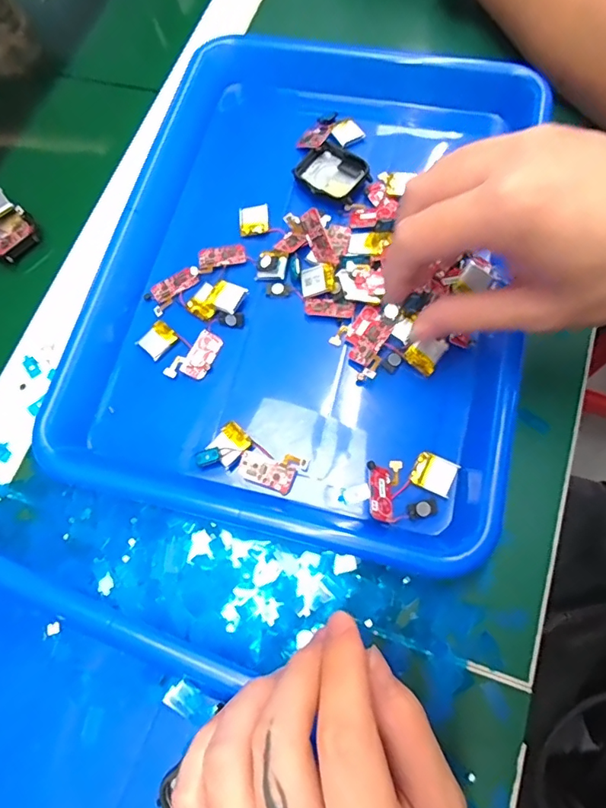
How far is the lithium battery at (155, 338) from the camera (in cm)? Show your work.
Edge pixels: (171, 328), (146, 353)
True size ≈ 2.2 cm
Apparent size = √((171 − 146)² + (353 − 328)²) = 35 px
Focal length ≈ 490 px
Distance from the camera = focal length × true size / apparent size = 490 × 2.2 / 35 = 30.8 cm
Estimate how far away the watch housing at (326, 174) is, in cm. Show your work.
Edge pixels: (306, 154), (356, 190)
True size ≈ 4.1 cm
Apparent size = √((356 − 306)² + (190 − 154)²) = 62 px
Distance from the camera = focal length × true size / apparent size = 490 × 4.1 / 62 = 32.4 cm
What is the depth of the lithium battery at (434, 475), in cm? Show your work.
Edge pixels: (414, 464), (454, 482)
True size ≈ 2.4 cm
Apparent size = √((454 − 414)² + (482 − 464)²) = 44 px
Distance from the camera = focal length × true size / apparent size = 490 × 2.4 / 44 = 26.7 cm
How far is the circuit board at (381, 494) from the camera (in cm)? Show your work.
Edge pixels: (379, 466), (382, 523)
True size ≈ 3.0 cm
Apparent size = √((382 − 379)² + (523 − 466)²) = 57 px
Distance from the camera = focal length × true size / apparent size = 490 × 3.0 / 57 = 25.8 cm
